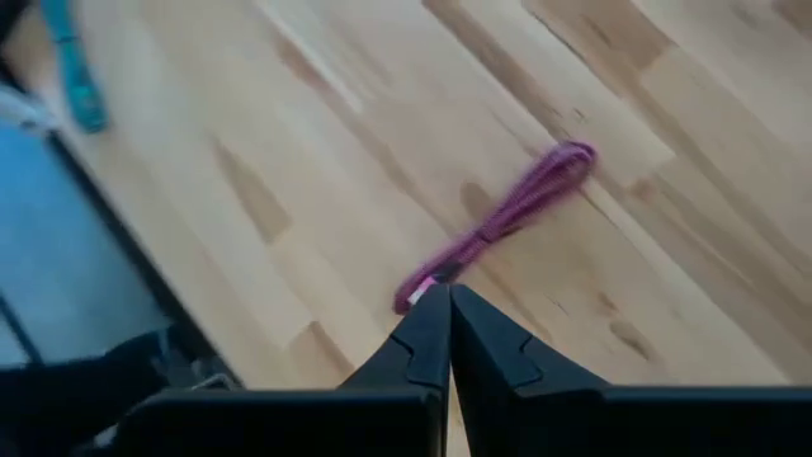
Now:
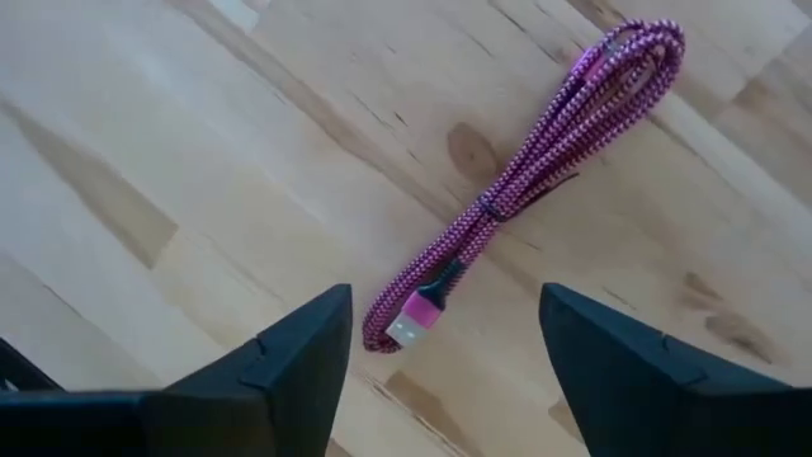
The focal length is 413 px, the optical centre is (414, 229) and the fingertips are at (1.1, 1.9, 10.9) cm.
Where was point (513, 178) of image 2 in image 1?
[495, 217]
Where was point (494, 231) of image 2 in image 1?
[482, 247]
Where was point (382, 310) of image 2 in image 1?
[408, 285]
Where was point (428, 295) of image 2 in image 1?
[438, 280]
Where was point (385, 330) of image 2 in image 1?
[407, 299]
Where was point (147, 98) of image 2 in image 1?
[292, 143]
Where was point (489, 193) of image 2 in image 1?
[480, 224]
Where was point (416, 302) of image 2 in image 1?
[430, 283]
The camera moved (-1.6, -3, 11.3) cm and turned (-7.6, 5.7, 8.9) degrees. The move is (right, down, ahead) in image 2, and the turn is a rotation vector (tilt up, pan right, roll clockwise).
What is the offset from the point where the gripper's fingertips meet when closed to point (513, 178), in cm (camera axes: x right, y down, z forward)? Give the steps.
Same point in image 1: (495, 217)
Lens distortion: small
Without the rotation = (495, 217) rotated by (7.6, -5.7, -8.9) degrees = (447, 153)
Disparity in x = 447 - 513 = -66 px
Pixels from centre = 447 - 414 = 33 px
Depth = (focal length * move right - pixels from centre * move ahead) / disparity = (413 * (-1.6) - 33 * 11.3) / (-66) = (-660.8 - 372.9) / (-66) = -1033.7 / (-66) = 15.7 cm
Right of the camera = (x - centre x) * depth / focal length = (513 - 414) * 15.7 / 413 = 3.8 cm
Down from the camera = (y - centre y) * depth / focal length = (178 - 229) * 15.7 / 413 = -1.9 cm
From the fingertips = (right, down, depth) - fingertips = (3.8, -1.9, 15.7) - (1.1, 1.9, 10.9) = (2.7, -3.8, 4.8) cm
Between the fingers? no
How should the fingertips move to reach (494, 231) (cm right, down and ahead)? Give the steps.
Same point in image 1: (482, 247)
Lens distortion: small
Without the rotation = (482, 247) rotated by (7.6, -5.7, -8.9) degrees = (438, 185)
Disparity in x = 438 - 494 = -56 px
Pixels from centre = 438 - 414 = 24 px
Depth = (focal length * move right - pixels from centre * move ahead) / disparity = (413 * (-1.6) - 24 * 11.3) / (-56) = (-660.8 - 271.2) / (-56) = -932 / (-56) = 16.6 cm
Right of the camera = (x - centre x) * depth / focal length = (494 - 414) * 16.6 / 413 = 3.2 cm
Down from the camera = (y - centre y) * depth / focal length = (231 - 229) * 16.6 / 413 = 0.1 cm
From the fingertips = (right, down, depth) - fingertips = (3.2, 0.1, 16.6) - (1.1, 1.9, 10.9) = (2.1, -1.8, 5.7) cm
Between the fingers? no
